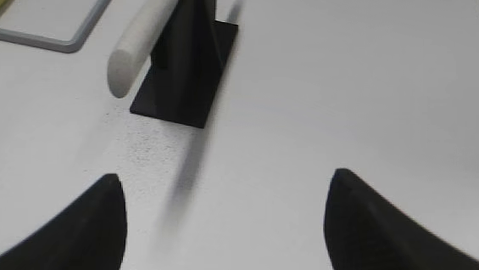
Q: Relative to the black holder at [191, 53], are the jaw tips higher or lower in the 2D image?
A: lower
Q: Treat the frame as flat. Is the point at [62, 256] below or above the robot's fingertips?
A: below
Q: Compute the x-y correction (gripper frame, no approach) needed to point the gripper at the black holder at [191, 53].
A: 3.1cm to the left; 3.6cm down
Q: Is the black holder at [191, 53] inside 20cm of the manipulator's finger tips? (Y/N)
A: N
